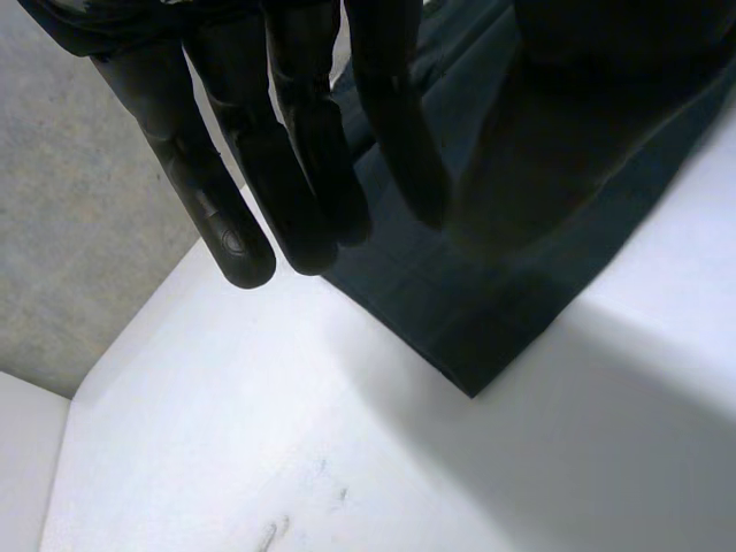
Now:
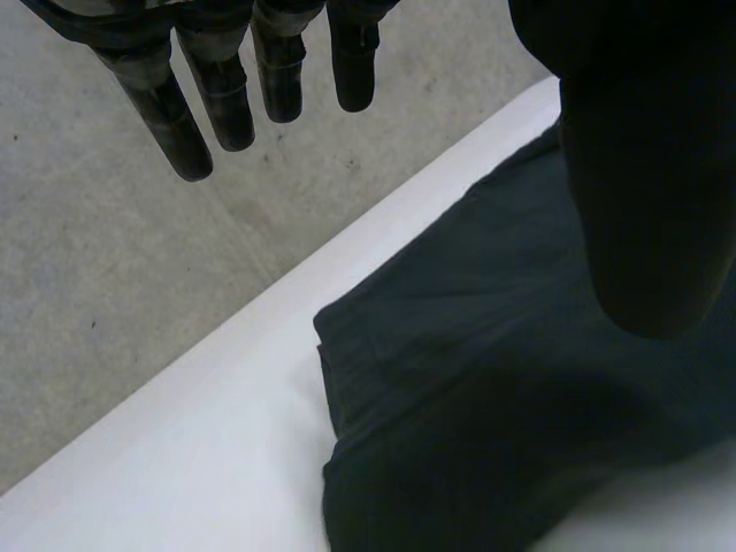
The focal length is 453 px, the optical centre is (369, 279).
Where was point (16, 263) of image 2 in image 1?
[86, 136]
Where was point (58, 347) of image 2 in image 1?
[138, 201]
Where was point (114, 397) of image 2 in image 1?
[191, 235]
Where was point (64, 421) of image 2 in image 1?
[161, 258]
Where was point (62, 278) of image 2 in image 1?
[124, 144]
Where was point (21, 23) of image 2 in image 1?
out of view
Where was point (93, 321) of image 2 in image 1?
[158, 176]
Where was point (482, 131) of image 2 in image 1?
out of view
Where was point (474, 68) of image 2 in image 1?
out of view
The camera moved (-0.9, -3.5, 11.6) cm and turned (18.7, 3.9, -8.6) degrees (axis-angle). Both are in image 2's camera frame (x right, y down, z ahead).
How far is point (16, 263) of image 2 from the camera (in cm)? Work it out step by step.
Same point in image 1: (86, 136)
Lens distortion: small
With the camera's turn undone = (86, 136) rotated by (-18.7, -3.9, 8.6) degrees = (74, 244)
Shift in x = 74 - 16 = 58 px
Pixels from centre = 74 - 369 = -295 px
Depth = (focal length × move right - pixels from centre × move ahead) / shift = (453 × (-0.9) - (-295) × 11.6) / 58 = (-407.7 - (-3422)) / 58 = 3014.3 / 58 = 52.0 cm
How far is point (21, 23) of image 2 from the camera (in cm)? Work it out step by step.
Same point in image 1: out of view, so can't triangulate
Estimated depth ≈ 49.5 cm
